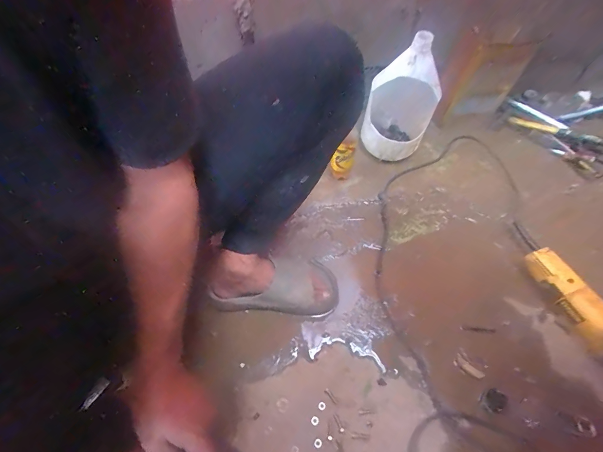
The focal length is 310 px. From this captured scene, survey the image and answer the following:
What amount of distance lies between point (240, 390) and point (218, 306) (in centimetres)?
15.9

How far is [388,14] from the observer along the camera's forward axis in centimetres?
76.0

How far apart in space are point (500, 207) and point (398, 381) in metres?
0.487

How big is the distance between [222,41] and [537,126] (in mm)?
839

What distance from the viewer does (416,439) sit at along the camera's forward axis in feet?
1.659

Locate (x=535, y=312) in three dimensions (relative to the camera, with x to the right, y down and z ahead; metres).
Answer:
(0.466, 0.173, 0.612)

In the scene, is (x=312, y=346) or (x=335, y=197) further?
(x=335, y=197)

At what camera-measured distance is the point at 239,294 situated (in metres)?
0.603

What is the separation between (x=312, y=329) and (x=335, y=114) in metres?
0.468

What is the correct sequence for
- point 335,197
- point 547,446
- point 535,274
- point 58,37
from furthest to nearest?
point 335,197, point 535,274, point 547,446, point 58,37

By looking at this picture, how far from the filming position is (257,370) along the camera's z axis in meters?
0.571

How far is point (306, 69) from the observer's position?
2.234ft

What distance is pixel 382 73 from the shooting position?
782 mm

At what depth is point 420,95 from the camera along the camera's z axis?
2.312 ft

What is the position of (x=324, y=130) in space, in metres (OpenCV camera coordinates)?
(0.055, -0.226, 0.730)

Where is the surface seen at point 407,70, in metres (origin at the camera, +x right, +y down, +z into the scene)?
(0.228, -0.335, 0.662)

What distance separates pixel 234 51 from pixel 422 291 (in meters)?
0.678

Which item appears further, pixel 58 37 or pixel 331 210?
pixel 331 210

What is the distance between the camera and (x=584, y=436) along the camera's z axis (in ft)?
1.631

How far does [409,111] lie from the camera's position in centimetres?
78.9

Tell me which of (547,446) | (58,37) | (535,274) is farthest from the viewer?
(535,274)

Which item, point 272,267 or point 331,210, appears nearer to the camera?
point 272,267

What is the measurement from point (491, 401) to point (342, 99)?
24.82 inches
